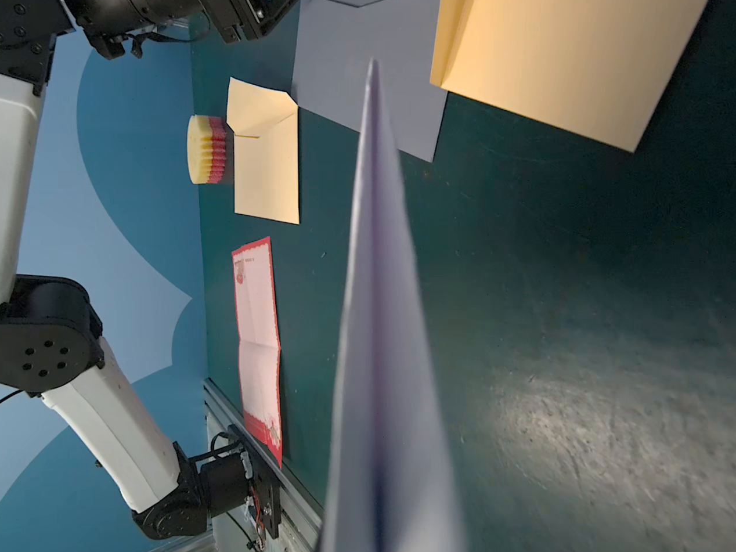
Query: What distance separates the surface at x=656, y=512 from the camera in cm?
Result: 16.0
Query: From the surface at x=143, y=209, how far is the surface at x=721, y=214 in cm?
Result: 80.9
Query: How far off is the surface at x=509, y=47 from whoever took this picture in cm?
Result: 18.3
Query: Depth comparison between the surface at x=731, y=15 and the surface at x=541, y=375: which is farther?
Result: surface at x=541, y=375
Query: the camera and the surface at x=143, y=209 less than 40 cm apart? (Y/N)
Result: N
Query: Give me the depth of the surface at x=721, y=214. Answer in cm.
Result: 13.2
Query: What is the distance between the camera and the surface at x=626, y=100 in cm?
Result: 14.8
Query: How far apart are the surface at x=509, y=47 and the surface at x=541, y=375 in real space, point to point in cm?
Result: 14.8
